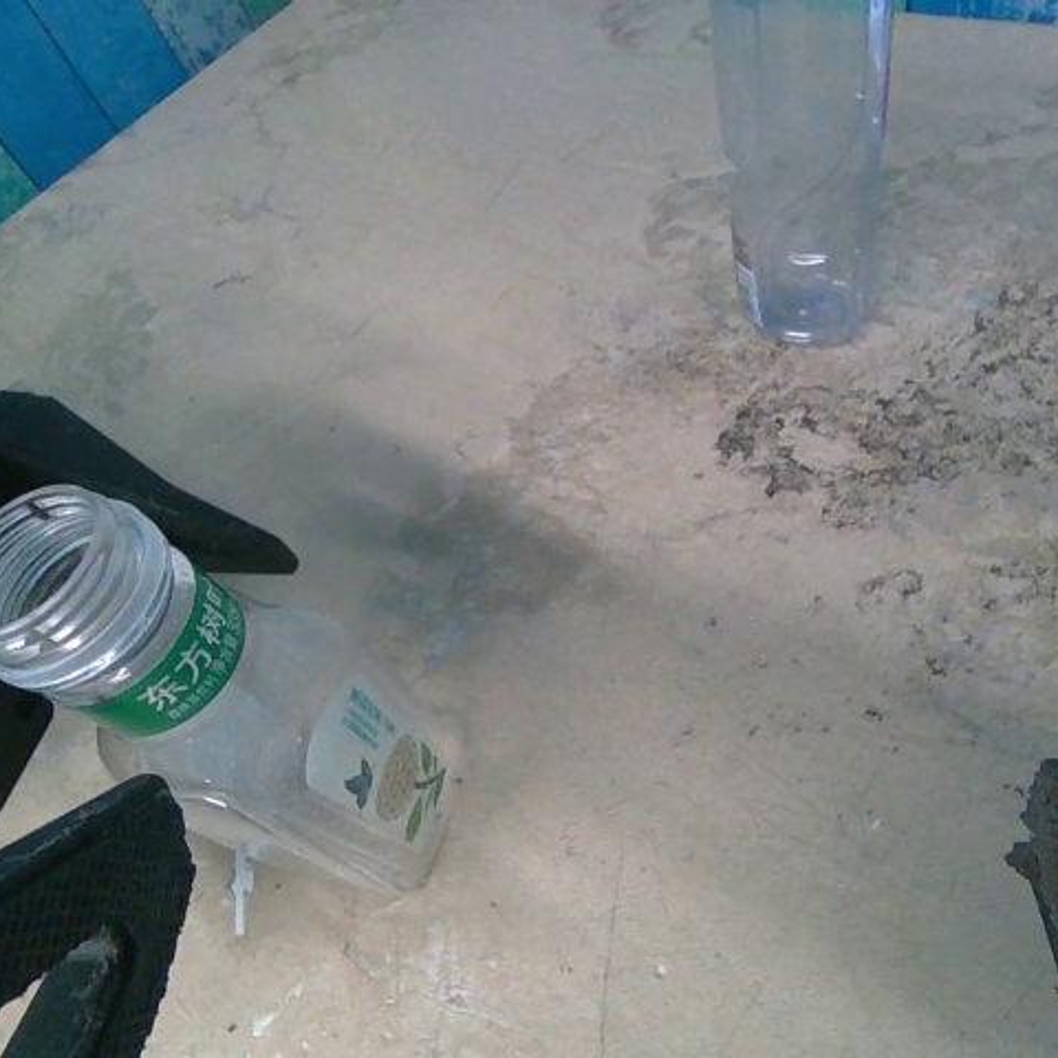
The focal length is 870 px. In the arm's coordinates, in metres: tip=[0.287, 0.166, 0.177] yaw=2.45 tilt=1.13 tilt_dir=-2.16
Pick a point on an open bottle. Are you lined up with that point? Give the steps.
Open bottle: pixel (214, 697)
Spot straight below the gripper: (746, 1016)
Gap right in the picture: about -0.102 m
Gap up in the picture: about 0.053 m
Picture right, in the arm's axes = (cos(yaw), sin(yaw)) = (cos(2.45), sin(2.45)) = (-0.770, 0.638)
Picture up, in the arm's axes = (-sin(yaw), cos(yaw)) = (-0.638, -0.770)
Move = gap right * picture right + gap up * picture up = -0.102 * (-0.770, 0.638) + 0.053 * (-0.638, -0.770) = (0.045, -0.106) m
New position = tip + move = (0.287, 0.166) + (0.045, -0.106) = (0.332, 0.060) m
Distance to move = sqrt(0.045^2 + (-0.106)^2) = 0.115 m
Lined up (within 0.02 m)? 0.115 >= 0.02, so no
